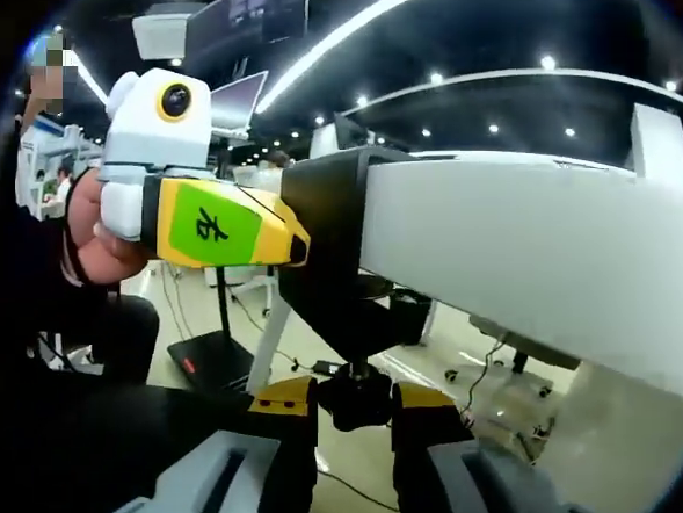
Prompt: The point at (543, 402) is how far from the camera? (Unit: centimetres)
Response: It's 70.9 centimetres away.

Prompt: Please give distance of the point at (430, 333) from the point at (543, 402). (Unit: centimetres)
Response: I'd say 86.9 centimetres.

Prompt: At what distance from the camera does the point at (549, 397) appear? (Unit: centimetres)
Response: Estimated at 72.6 centimetres.

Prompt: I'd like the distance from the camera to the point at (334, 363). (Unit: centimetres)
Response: The camera is 109.0 centimetres from the point at (334, 363).

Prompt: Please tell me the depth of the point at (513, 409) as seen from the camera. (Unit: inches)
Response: Somewhere near 28.5 inches.

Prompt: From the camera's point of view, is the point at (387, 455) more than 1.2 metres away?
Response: no

